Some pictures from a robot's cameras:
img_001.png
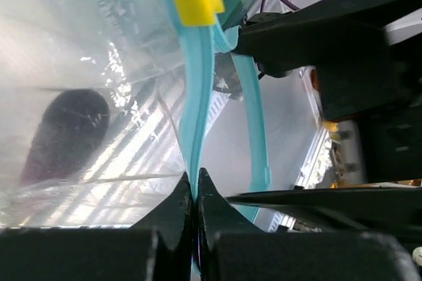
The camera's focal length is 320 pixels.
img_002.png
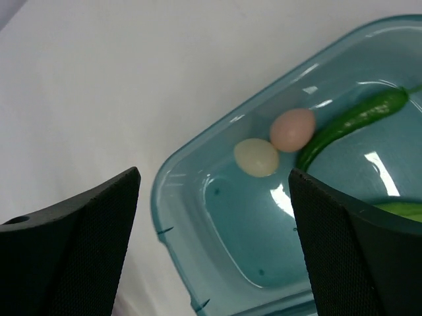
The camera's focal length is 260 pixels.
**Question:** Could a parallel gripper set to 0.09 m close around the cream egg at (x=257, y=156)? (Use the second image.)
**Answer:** Yes

